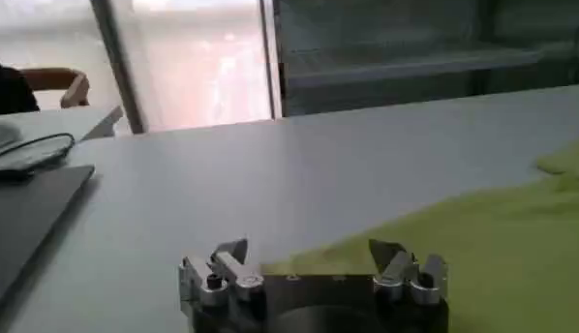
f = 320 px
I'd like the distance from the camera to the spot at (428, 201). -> About 0.3m
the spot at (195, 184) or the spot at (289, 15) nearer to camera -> The spot at (195, 184)
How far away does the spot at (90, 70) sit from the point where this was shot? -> About 1.5m
